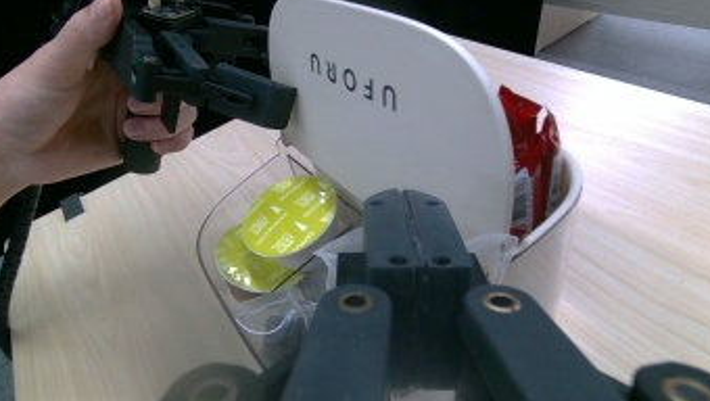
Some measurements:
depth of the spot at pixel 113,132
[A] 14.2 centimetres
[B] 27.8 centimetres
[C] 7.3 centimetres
B
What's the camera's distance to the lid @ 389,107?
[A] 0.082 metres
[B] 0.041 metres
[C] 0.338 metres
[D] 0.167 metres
D
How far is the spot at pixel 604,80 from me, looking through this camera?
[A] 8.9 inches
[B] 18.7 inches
B
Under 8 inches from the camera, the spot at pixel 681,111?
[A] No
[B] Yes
A
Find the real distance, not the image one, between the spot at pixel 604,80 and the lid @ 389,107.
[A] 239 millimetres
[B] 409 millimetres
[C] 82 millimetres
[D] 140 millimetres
B
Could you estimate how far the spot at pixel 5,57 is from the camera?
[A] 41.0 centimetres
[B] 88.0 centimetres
B
